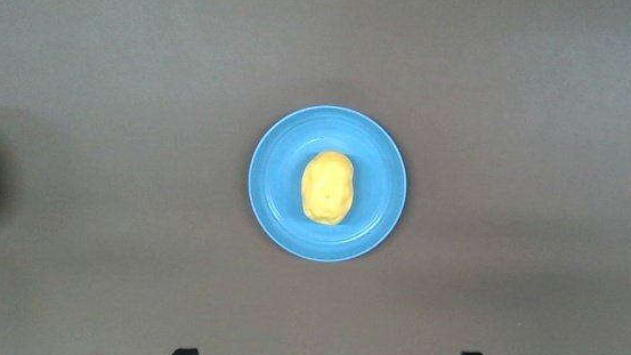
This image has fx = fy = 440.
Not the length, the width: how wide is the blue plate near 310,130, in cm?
The blue plate near 310,130: about 20.0 cm.
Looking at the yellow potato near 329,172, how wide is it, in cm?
I'd say 6.0 cm.
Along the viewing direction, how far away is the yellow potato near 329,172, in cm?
Its depth is about 52.3 cm.
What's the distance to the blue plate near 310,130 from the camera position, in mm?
Maybe 558 mm.
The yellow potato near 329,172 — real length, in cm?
around 8.9 cm
